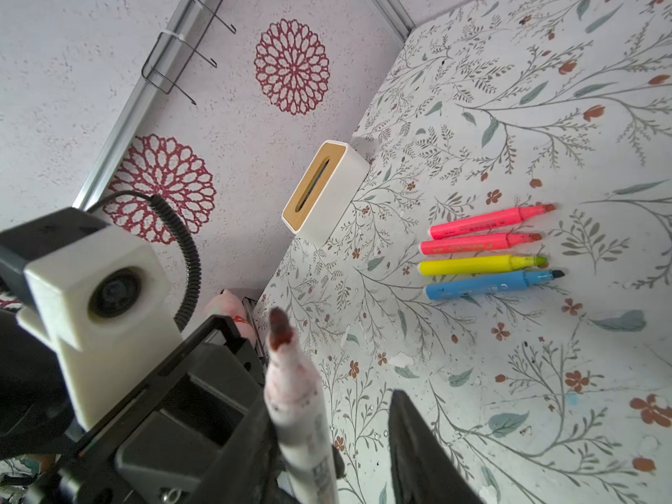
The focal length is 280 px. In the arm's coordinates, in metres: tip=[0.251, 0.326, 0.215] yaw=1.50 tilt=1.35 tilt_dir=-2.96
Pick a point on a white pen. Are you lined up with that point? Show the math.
White pen: at (296, 415)
Going straight down, the gripper lands at: (549, 466)
Offset right in the image ≈ 0.014 m, ignoring height (the point only appears left of the landing spot because of the viewpoint)
Offset up in the image ≈ -0.009 m, ignoring height (the point only appears above the landing spot because of the viewpoint)
Image right, in the arm's axes = (cos(yaw), sin(yaw)) = (cos(1.50), sin(1.50)) = (0.071, 0.997)
Image up, in the arm's axes = (-sin(yaw), cos(yaw)) = (-0.997, 0.071)
Move = offset right × image right + offset up × image up = 0.014 × (0.071, 0.997) + (-0.009) × (-0.997, 0.071) = (0.010, 0.013) m
Goal = tip + move = (0.251, 0.326) + (0.010, 0.013) = (0.261, 0.339) m
Distance to move = √(0.010² + 0.013²) = 0.016 m
Lined up (within 0.02 m)? 0.016 < 0.02, so yes
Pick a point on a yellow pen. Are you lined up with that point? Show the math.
Yellow pen: at (481, 265)
Going straight down, the gripper lands at: (549, 466)
Offset right in the image ≈ 0.018 m, ignoring height (the point only appears left of the landing spot because of the viewpoint)
Offset up in the image ≈ 0.146 m
Image right, in the arm's axes = (cos(yaw), sin(yaw)) = (cos(1.50), sin(1.50)) = (0.071, 0.997)
Image up, in the arm's axes = (-sin(yaw), cos(yaw)) = (-0.997, 0.071)
Move = offset right × image right + offset up × image up = 0.018 × (0.071, 0.997) + 0.146 × (-0.997, 0.071) = (-0.144, 0.028) m
Goal = tip + move = (0.251, 0.326) + (-0.144, 0.028) = (0.107, 0.354) m
Distance to move = √((-0.144)² + 0.028²) = 0.147 m
Lined up (within 0.02 m)? 0.147 ≥ 0.02, so no
